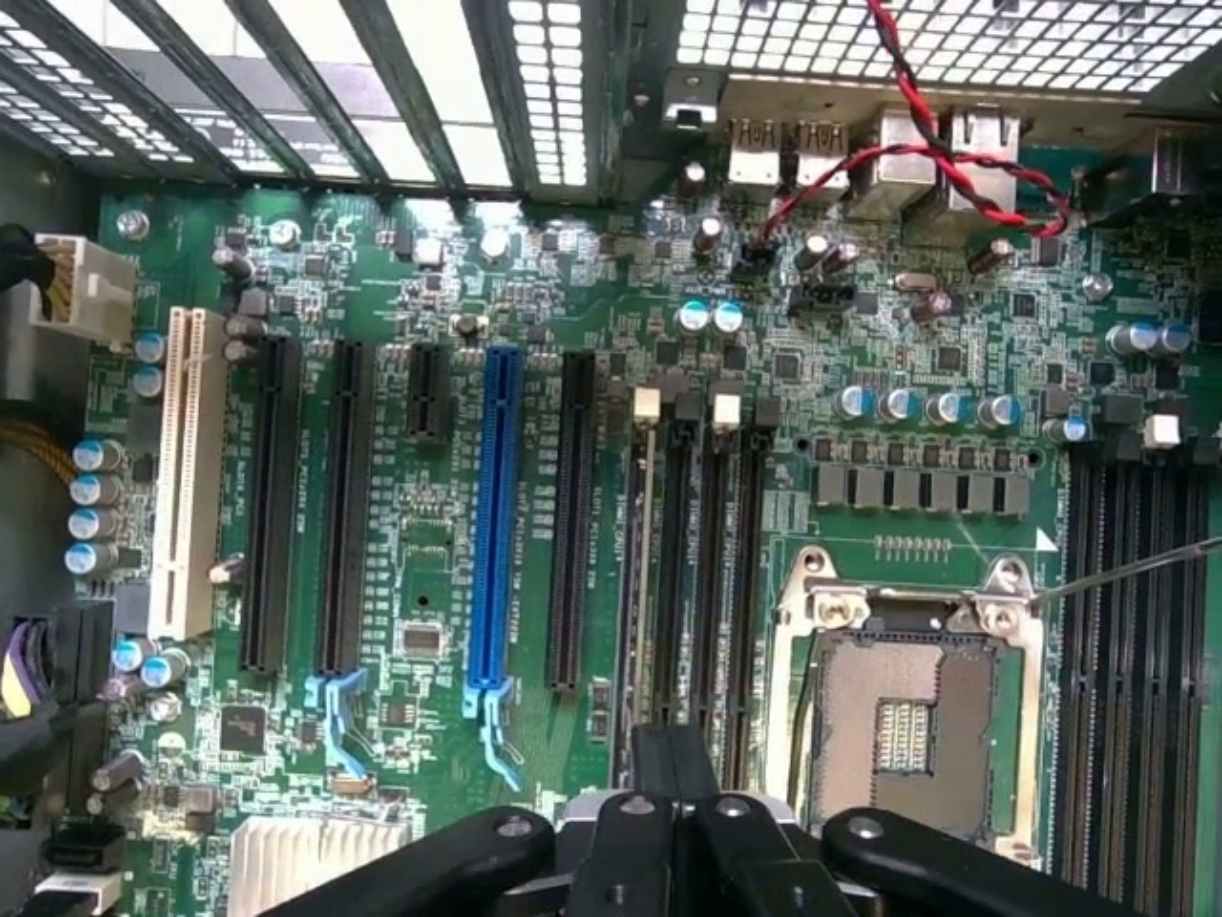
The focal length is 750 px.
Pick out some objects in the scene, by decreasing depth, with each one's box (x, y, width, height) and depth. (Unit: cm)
cylindrical capacitor: [1106, 321, 51, 36]; 20.5 cm
cylindrical capacitor: [1043, 416, 47, 29]; 20.5 cm
black RAM slot: [546, 352, 52, 340]; 20.5 cm
cylindrical capacitor: [924, 392, 42, 34]; 20.5 cm
cylindrical capacitor: [978, 395, 44, 35]; 20.4 cm
cylindrical capacitor: [832, 384, 41, 36]; 20.4 cm
black expansion slot: [315, 342, 61, 332]; 20.4 cm
cylindrical capacitor: [676, 300, 34, 34]; 20.3 cm
cylindrical capacitor: [966, 239, 48, 36]; 20.3 cm
black RAM slot: [241, 336, 61, 338]; 20.1 cm
cylindrical capacitor: [792, 233, 39, 40]; 20.1 cm
cylindrical capacitor: [90, 749, 55, 44]; 20.1 cm
cylindrical capacitor: [909, 290, 44, 33]; 20.1 cm
blue PCIe slot: [462, 346, 61, 443]; 19.9 cm
cylindrical capacitor: [212, 246, 42, 39]; 19.9 cm
cylindrical capacitor: [139, 648, 52, 42]; 19.9 cm
cylindrical capacitor: [111, 636, 46, 38]; 19.8 cm
cylindrical capacitor: [69, 474, 53, 32]; 19.7 cm
cylindrical capacitor: [67, 508, 53, 33]; 19.7 cm
white PCI slot: [147, 308, 80, 332]; 19.4 cm

